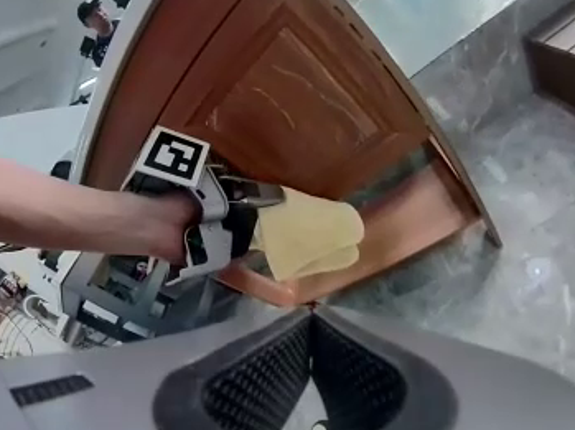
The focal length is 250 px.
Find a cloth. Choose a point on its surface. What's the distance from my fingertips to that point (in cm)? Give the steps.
Where the fingertips would meet: pixel (297, 303), depth ≈ 10.7 cm
Cloth: pixel (303, 236), depth ≈ 33.7 cm
Ahead = object depth - fingertip depth = 33.7 - 10.7 = 23.0 cm
Right of the fingertips ≈ -0.5 cm
Down from the fingertips ≈ 1.5 cm
Distance = √(ahead² + right² + down²) = √(23.0² + (-0.5)² + 1.5²) = 23.1 cm
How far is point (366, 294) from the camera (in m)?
0.699
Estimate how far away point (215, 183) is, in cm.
25.0
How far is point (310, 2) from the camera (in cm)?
22.3
